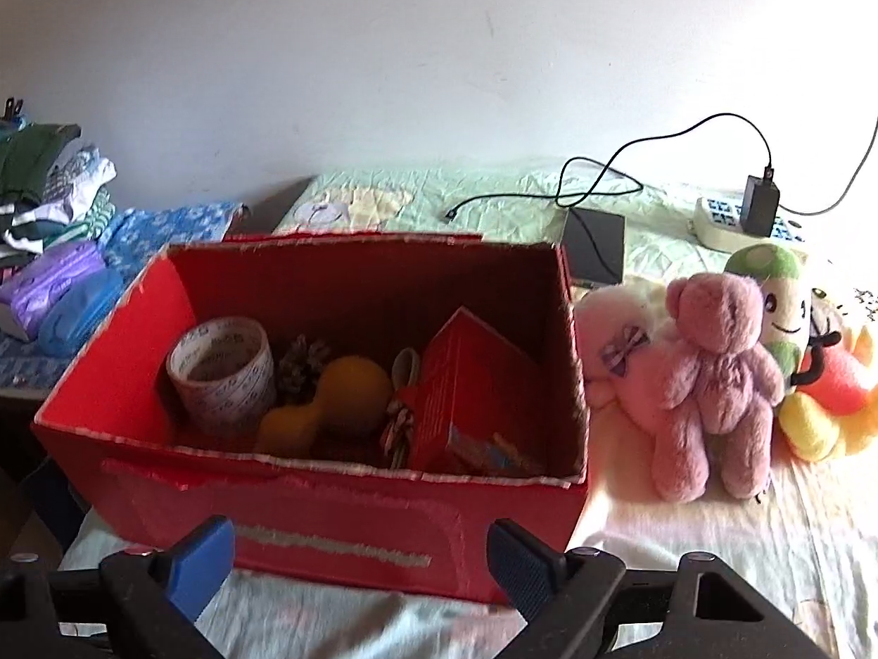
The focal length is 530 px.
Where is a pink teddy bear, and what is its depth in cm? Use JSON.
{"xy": [713, 375], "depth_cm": 28.7}
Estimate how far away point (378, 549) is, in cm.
25.4
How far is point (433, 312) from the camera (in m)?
0.37
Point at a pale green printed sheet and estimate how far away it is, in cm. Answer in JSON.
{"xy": [783, 548], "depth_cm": 26.6}
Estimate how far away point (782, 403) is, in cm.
29.0
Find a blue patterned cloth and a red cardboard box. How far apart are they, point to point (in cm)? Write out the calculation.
Blue patterned cloth: pixel (10, 354), depth ≈ 56.5 cm
Red cardboard box: pixel (333, 523), depth ≈ 24.3 cm
Offset in the image plane ≈ 45.4 cm
Depth offset = 56.5 − 24.3 = 32.2 cm
Total distance = √(offset in the image plane² + depth offset²) = √(45.4² + 32.2²) = 55.7 cm
